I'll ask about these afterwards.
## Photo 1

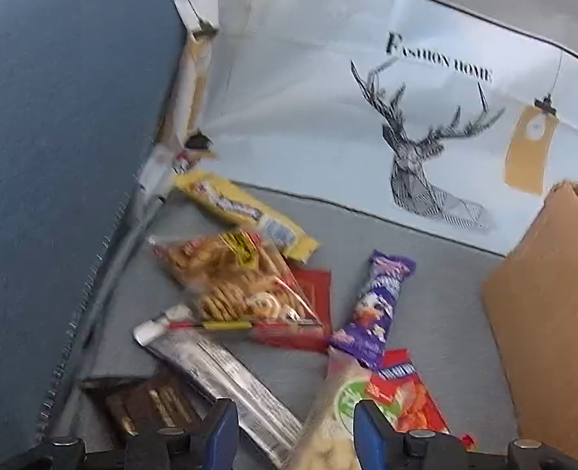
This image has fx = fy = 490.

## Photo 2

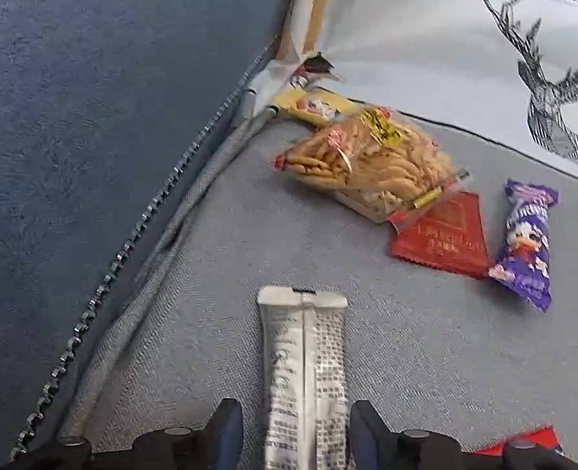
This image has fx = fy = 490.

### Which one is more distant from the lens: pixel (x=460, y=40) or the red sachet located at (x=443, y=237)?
Pixel (x=460, y=40)

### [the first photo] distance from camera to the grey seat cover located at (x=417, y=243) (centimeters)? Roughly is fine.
Approx. 43 centimetres

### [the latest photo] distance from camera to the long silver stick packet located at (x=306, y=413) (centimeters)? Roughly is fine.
Approx. 15 centimetres

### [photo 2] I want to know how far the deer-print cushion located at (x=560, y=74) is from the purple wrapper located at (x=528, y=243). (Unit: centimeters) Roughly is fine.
Approx. 28 centimetres

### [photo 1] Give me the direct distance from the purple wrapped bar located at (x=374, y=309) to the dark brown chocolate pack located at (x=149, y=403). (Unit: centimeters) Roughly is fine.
Approx. 16 centimetres

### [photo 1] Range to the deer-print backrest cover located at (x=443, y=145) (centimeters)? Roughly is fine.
Approx. 54 centimetres

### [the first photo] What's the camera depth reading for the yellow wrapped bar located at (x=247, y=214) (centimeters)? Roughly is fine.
Approx. 36 centimetres

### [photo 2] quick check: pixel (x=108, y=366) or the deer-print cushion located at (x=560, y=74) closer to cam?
Pixel (x=108, y=366)

